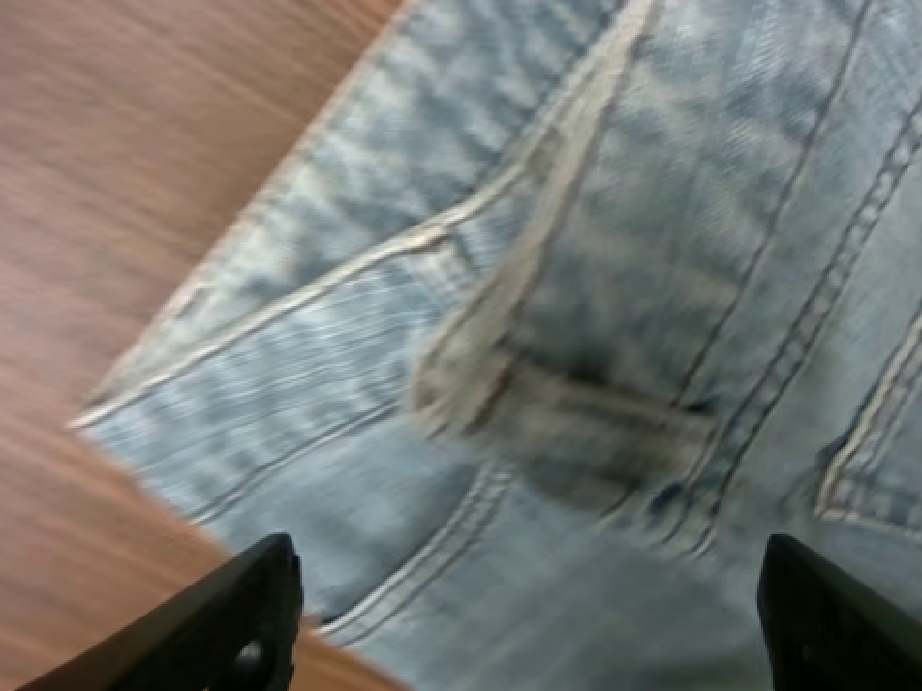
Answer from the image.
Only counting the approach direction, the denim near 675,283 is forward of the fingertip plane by 0.09 m.
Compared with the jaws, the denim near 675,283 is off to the right.
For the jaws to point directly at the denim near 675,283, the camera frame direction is up.
